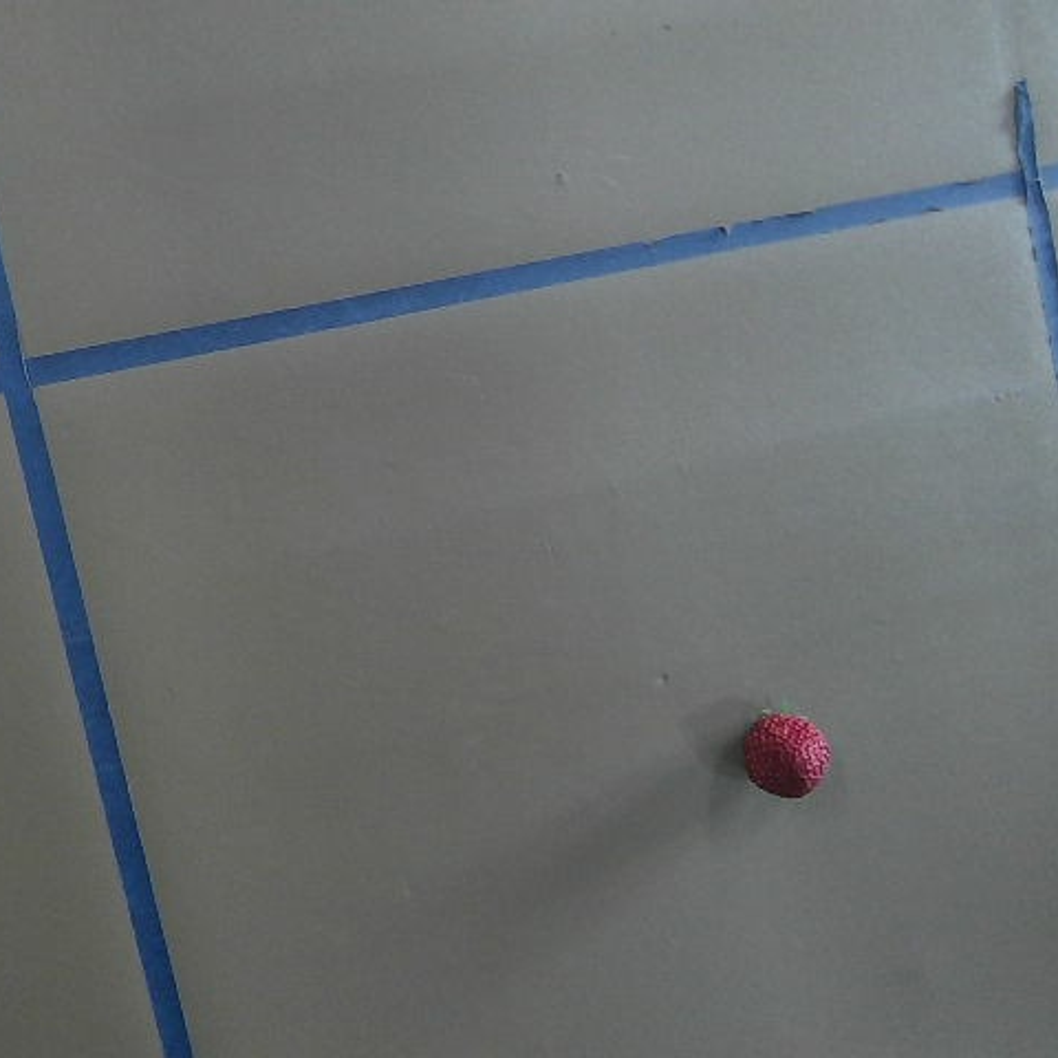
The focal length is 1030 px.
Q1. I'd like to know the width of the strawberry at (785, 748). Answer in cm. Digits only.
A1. 2.9

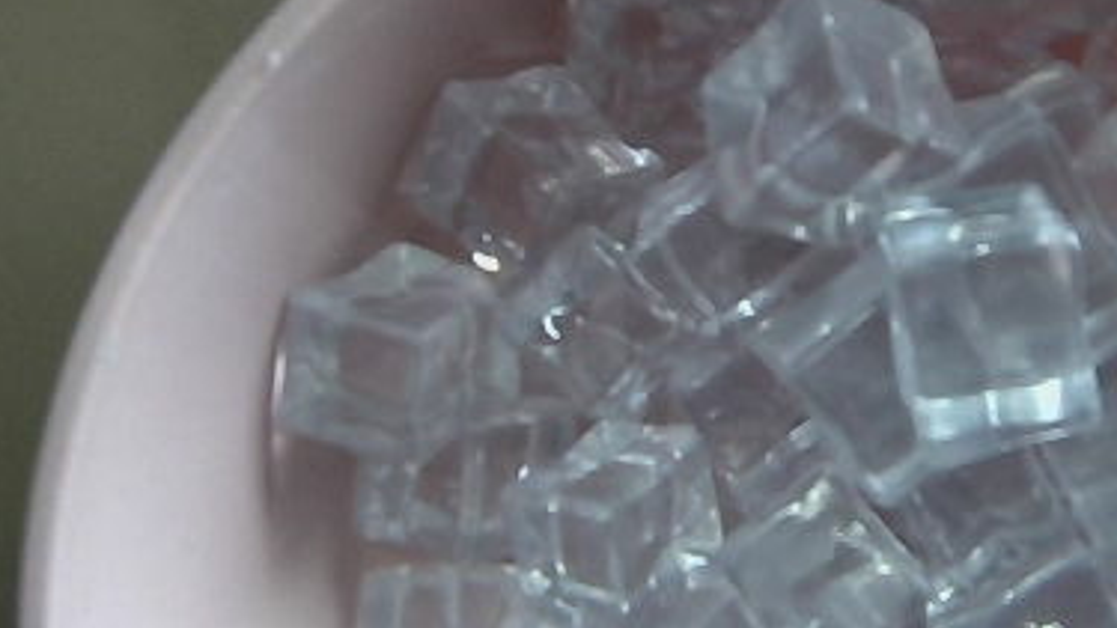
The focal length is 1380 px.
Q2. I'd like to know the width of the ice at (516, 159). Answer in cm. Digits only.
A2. 2.5

